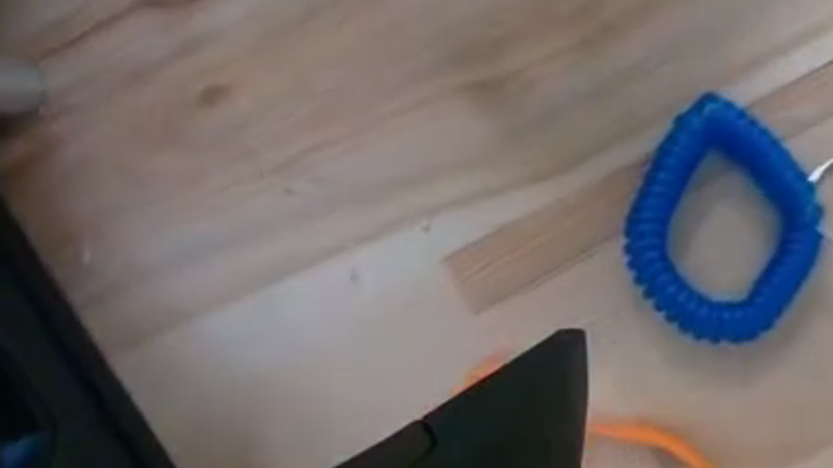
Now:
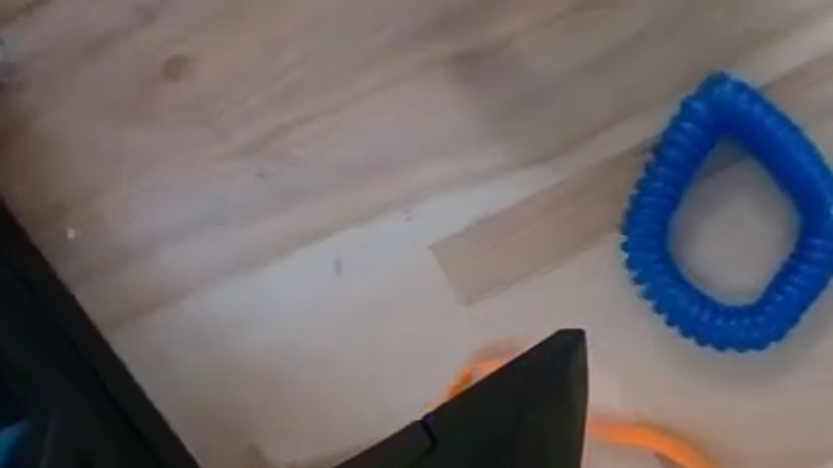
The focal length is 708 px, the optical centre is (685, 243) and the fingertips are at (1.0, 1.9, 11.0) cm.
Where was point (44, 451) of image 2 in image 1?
[54, 465]
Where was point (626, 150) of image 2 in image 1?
[627, 163]
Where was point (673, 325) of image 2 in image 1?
[671, 321]
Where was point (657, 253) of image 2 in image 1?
[657, 254]
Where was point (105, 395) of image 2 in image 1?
[109, 414]
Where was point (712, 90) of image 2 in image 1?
[704, 107]
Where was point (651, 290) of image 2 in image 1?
[651, 289]
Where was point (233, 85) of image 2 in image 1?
[267, 111]
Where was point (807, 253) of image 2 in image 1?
[790, 249]
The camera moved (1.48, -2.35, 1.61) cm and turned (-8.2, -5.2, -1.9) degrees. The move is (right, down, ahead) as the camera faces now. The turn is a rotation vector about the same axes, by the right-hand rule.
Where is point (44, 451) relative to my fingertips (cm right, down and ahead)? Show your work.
In image 1: (54, 465)
Lens distortion: small
Corrected for the turn = (54, 465) rotated by (8.2, 5.2, 1.9) degrees = (173, 329)
Parallax in x = 173 - 44 = 129 px
Pixels from centre = 173 - 685 = -512 px
Depth = (focal length * move right - pixels from centre * move ahead) / parallax = (708 * 1.48 - (-512) * 1.61) / 129 = (1047.84 - (-824.32)) / 129 = 1872.16 / 129 = 14.5 cm
Right of the camera ~ -13.3 cm
Down from the camera ~ 4.3 cm
From the fingertips = (right, down, depth) - fingertips = (-13.3, 4.3, 14.5) - (1.0, 1.9, 11.0) = (-14.3, 2.4, 3.5) cm
Between the fingers? no
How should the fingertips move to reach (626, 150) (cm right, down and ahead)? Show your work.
In image 1: (627, 163)
Lens distortion: small
Corrected for the turn = (627, 163) rotated by (8.2, 5.2, 1.9) degrees = (695, 57)
Parallax in y = 57 - 150 = -93 px
Pixels from centre = 57 - 243 = -186 px
Depth = (focal length * move down - pixels from centre * move ahead) / parallax = (708 * (-2.35) - (-186) * 1.61) / (-93) = (-1663.8 - (-299.46)) / (-93) = -1364.34 / (-93) = 14.7 cm
Right of the camera = (x - centre x) * depth / focal length = (626 - 685) * 14.7 / 708 = -1.2 cm
Down from the camera = (y - centre y) * depth / focal length = (150 - 243) * 14.7 / 708 = -1.9 cm
From the fingertips = (right, down, depth) - fingertips = (-1.2, -1.9, 14.7) - (1.0, 1.9, 11.0) = (-2.2, -3.8, 3.7) cm
Between the fingers? no
